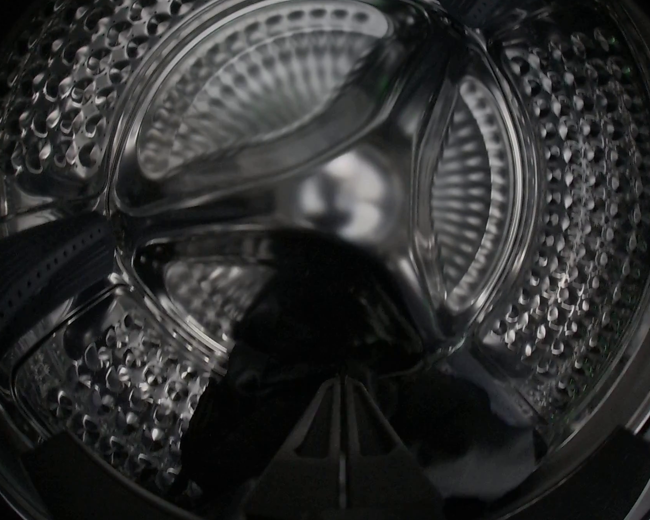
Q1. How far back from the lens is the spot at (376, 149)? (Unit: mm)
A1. 148

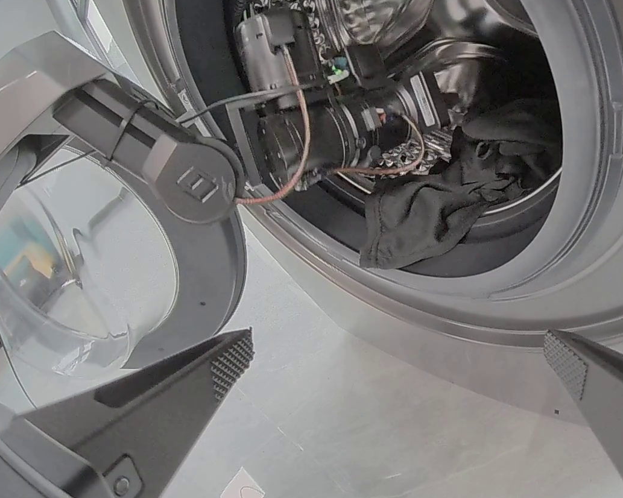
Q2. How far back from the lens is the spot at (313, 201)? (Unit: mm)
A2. 333

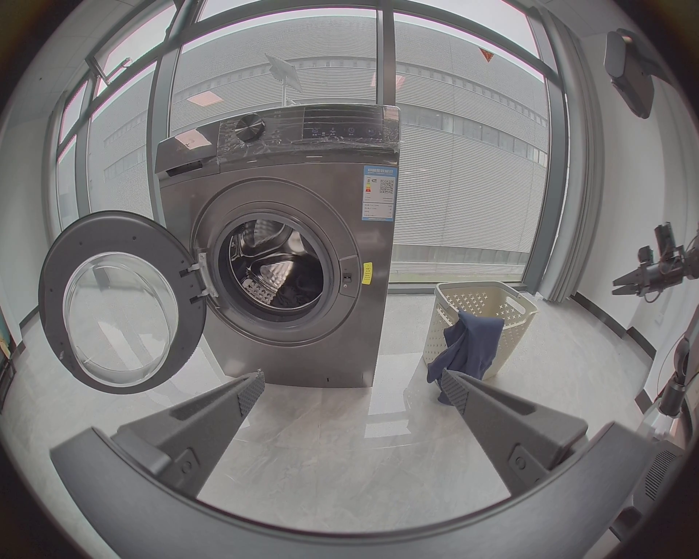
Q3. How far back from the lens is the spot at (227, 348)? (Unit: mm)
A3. 554

